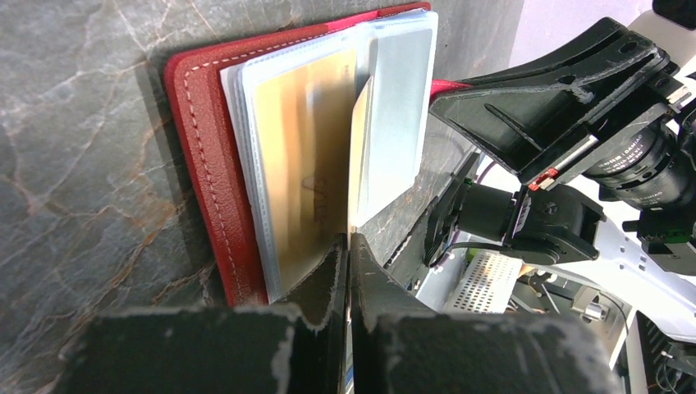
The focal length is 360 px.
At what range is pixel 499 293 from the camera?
0.78 m

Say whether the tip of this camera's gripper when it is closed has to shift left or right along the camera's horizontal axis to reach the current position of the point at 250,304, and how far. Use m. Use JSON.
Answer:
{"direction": "left", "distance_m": 0.032}

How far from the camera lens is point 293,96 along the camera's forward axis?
0.333 feet

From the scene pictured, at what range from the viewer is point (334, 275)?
0.10 metres

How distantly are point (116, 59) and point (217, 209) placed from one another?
0.04m

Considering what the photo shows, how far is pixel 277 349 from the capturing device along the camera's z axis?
0.03 meters

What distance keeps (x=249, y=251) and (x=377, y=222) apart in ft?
0.41

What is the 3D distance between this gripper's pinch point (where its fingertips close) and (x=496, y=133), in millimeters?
144

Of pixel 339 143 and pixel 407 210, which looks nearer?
pixel 339 143

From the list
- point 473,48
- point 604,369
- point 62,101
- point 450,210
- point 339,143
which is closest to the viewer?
point 604,369

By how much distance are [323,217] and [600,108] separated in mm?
183

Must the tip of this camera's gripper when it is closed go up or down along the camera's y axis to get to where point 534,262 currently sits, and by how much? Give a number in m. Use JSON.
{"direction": "down", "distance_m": 0.052}

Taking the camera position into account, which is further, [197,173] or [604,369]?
[197,173]

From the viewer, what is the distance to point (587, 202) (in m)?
0.38

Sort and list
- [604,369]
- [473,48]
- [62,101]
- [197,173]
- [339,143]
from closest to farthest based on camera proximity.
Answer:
[604,369] < [62,101] < [197,173] < [339,143] < [473,48]

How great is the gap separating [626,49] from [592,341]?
0.768 feet

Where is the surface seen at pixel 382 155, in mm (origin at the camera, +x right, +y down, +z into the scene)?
(14, -22, 180)

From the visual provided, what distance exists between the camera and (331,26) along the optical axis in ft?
0.39

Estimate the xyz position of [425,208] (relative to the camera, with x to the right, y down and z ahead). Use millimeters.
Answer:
(70, 10, 344)

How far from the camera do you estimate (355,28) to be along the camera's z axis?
0.13m

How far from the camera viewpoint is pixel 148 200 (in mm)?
81

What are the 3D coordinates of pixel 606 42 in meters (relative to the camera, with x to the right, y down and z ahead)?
(0.151, -0.093, 0.209)

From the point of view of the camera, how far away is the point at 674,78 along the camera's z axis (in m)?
0.20

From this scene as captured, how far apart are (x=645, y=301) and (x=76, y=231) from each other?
1.678 ft

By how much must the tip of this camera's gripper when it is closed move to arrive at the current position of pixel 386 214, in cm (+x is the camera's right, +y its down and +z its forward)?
(2.4, -0.8, 8.7)

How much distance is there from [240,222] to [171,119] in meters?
0.03

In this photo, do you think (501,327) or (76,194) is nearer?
(501,327)
